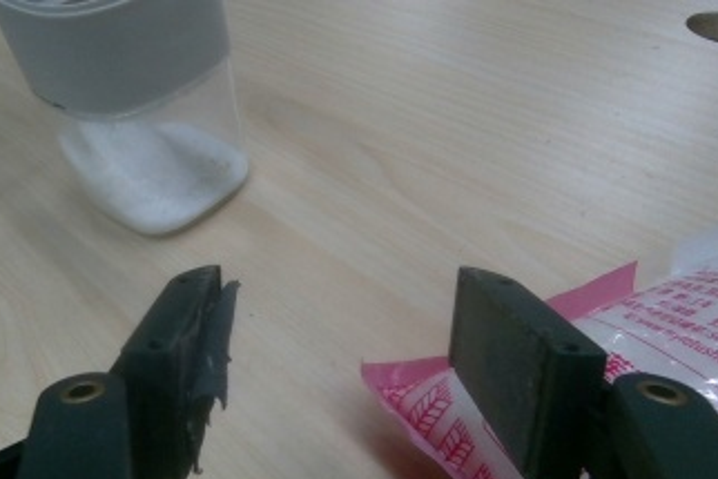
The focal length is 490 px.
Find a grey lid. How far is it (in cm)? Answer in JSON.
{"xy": [108, 52], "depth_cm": 15.6}
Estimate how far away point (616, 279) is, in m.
0.158
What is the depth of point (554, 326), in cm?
7.6
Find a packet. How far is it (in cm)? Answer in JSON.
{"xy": [678, 330], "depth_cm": 12.9}
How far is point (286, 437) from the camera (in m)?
0.164
